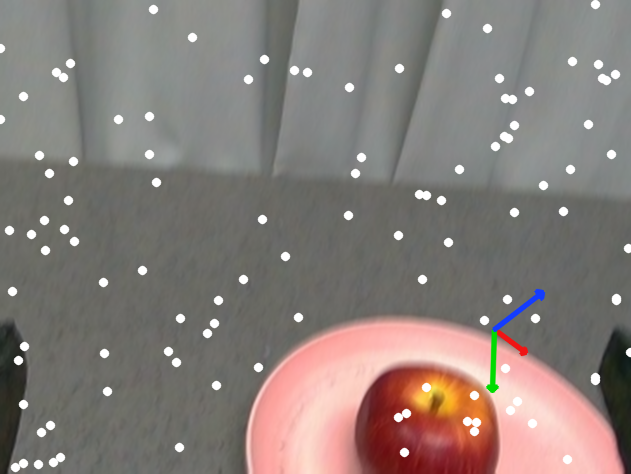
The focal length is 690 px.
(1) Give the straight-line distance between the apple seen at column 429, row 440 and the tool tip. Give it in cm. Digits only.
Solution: 28.3
